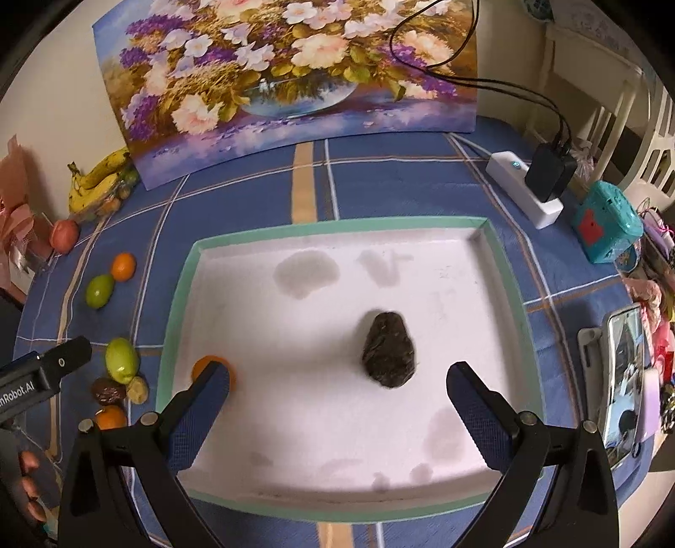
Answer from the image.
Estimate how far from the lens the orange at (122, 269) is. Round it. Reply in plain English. The orange at (122, 269) lies at roughly 25 centimetres from the camera.
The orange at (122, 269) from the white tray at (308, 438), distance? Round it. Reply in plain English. The segment joining the orange at (122, 269) and the white tray at (308, 438) has a length of 30 centimetres.
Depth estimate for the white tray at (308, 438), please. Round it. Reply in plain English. The estimated depth of the white tray at (308, 438) from the camera is 17 centimetres.
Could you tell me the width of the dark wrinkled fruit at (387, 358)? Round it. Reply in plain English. To fit around the dark wrinkled fruit at (387, 358), the fingers should spread 3 centimetres.
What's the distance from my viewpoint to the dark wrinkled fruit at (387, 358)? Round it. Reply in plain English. The estimated depth of the dark wrinkled fruit at (387, 358) from the camera is 16 centimetres.
